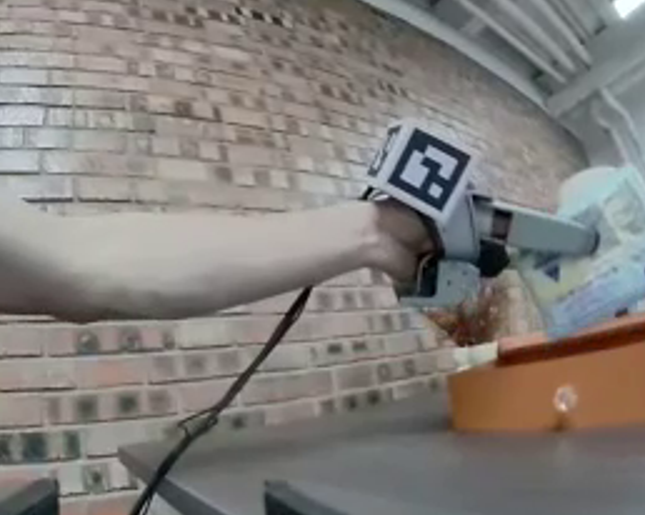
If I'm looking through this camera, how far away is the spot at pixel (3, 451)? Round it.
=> 0.35 m
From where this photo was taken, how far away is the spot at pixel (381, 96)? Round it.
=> 1.23 m
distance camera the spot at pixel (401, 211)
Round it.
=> 0.33 m
